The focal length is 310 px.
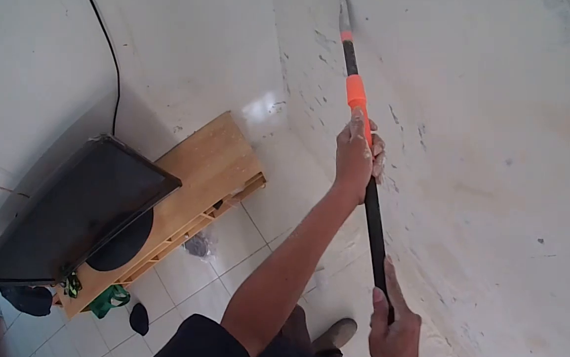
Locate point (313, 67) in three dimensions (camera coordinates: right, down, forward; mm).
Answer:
(74, -323, 844)

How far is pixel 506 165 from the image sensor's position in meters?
0.345

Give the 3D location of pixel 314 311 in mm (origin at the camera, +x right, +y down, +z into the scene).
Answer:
(119, 606, 1293)

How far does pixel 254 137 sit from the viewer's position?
60.31 inches

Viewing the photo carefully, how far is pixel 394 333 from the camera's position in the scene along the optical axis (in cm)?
33.0

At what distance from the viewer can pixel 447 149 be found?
0.472m

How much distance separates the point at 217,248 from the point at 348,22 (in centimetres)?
119.0

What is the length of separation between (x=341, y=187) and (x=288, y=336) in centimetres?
42.5

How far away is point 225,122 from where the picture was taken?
121.6cm

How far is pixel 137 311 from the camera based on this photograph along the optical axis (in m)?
1.383

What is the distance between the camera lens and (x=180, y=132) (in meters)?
1.145

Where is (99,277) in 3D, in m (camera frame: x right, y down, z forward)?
(-0.855, 0.416, 1.130)

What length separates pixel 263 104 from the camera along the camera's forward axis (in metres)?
1.331

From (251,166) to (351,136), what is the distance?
79.1cm

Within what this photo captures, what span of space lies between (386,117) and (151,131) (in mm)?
833

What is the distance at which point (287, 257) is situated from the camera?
1.298 feet

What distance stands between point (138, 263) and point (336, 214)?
1.104 m
